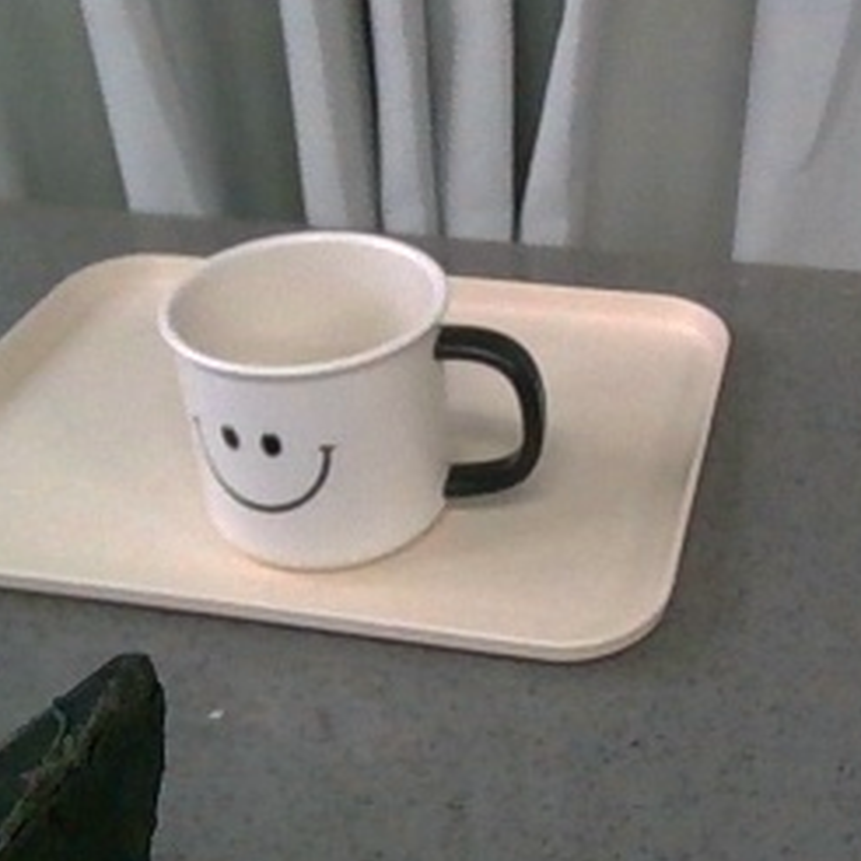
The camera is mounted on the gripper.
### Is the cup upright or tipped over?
The cup is standing upright.

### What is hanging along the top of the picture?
It looks like pale grey curtain fabric hanging in folds.

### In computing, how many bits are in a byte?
Eight bits.

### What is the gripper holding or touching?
Nothing.

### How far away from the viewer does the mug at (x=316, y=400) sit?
43.2 centimeters

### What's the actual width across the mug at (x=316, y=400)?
11.1 centimeters

